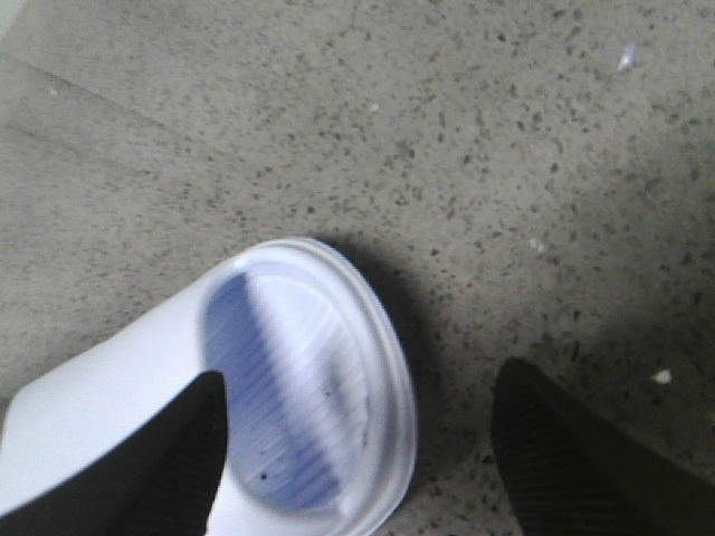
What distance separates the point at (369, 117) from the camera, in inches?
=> 7.5 inches
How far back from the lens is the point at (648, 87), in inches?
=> 5.3 inches
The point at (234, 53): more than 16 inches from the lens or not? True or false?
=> False
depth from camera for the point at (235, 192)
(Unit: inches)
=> 8.9 inches
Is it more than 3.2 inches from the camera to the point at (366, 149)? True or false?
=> True
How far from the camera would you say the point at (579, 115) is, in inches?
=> 5.7 inches
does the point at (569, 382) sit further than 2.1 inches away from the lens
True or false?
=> True
